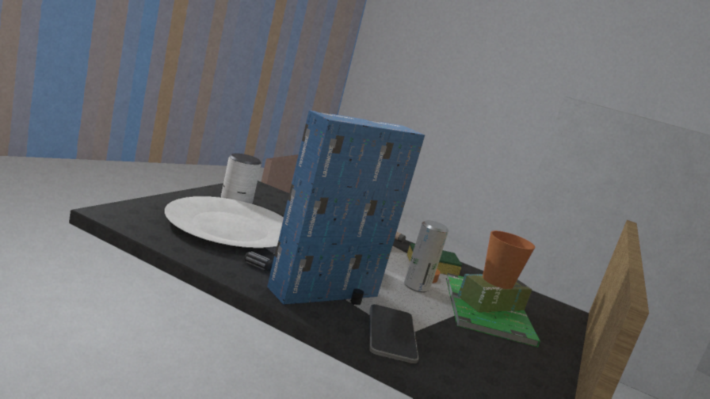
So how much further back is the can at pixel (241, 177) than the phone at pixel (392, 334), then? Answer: 38.8cm.
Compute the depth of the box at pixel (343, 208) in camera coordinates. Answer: 90.1cm.
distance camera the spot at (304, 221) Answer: 86.6cm.
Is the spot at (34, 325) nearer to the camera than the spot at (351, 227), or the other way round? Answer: The spot at (351, 227).
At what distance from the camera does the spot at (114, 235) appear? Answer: 100.7cm.
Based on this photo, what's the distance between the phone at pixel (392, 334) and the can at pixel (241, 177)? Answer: 56.5cm.
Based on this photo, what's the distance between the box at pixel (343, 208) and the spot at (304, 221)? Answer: 7.1cm.
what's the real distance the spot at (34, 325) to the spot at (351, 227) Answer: 139.9cm.
